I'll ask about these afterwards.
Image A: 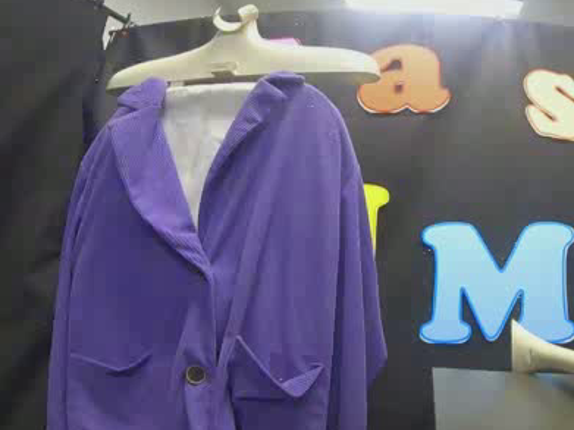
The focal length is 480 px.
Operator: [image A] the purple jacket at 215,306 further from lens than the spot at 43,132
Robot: no
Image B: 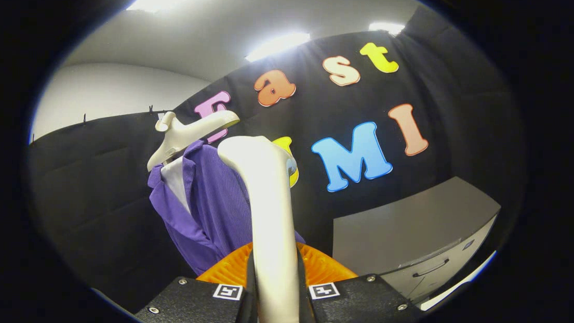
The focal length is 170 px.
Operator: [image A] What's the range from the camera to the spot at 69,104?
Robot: 1207 millimeters
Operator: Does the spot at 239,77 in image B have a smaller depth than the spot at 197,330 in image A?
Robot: no
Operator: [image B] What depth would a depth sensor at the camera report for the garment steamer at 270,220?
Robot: 113 millimeters
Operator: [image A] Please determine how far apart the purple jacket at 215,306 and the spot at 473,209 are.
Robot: 723 millimeters
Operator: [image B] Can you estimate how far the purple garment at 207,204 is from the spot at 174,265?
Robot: 801 millimeters
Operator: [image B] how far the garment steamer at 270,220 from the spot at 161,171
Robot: 418 millimeters
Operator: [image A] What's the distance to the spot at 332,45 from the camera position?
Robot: 1165 millimeters
